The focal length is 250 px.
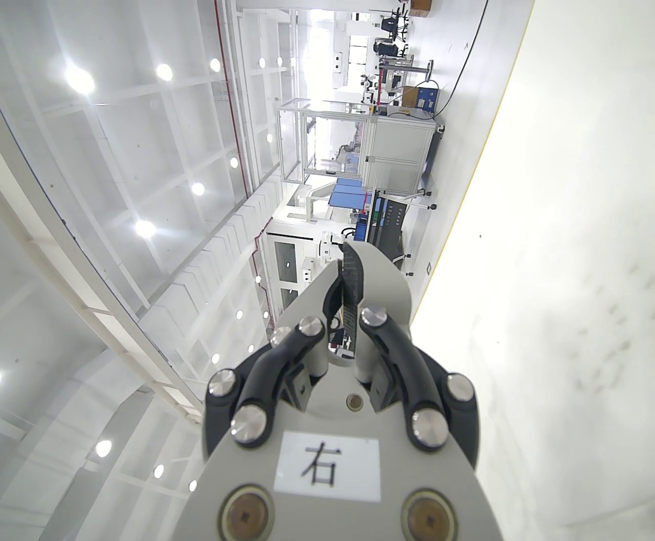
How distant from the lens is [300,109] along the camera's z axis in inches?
101.68

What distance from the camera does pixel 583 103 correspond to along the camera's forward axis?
190 mm

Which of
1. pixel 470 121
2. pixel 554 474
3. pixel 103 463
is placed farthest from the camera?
pixel 103 463

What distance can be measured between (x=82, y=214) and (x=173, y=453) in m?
4.203

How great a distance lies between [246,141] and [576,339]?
582.8 centimetres

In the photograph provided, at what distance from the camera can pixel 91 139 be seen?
250.5 cm

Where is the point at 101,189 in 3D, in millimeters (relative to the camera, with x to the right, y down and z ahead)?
(-2661, -764, 2703)

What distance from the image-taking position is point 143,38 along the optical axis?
2.766 m

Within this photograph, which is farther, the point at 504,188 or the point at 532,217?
the point at 504,188

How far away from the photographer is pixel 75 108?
2244mm

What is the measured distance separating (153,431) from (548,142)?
17.255ft

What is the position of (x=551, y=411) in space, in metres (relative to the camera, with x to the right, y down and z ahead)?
(0.188, 0.132, 0.190)

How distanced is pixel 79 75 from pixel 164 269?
2.578 meters

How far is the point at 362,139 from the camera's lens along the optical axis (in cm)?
296.8

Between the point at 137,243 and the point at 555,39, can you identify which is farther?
the point at 137,243

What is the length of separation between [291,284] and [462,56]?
5.995 metres

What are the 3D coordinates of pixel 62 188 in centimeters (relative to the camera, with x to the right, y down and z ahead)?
(-273.1, -67.8, 229.8)

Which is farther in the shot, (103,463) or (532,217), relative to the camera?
(103,463)

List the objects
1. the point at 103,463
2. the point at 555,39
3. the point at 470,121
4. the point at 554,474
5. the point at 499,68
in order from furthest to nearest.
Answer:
the point at 103,463 > the point at 470,121 > the point at 499,68 > the point at 555,39 > the point at 554,474

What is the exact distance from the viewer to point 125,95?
2719mm

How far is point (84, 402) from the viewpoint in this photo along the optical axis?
237.8 centimetres

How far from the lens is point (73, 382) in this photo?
234.2 cm

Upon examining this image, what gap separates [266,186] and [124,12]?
3.717m
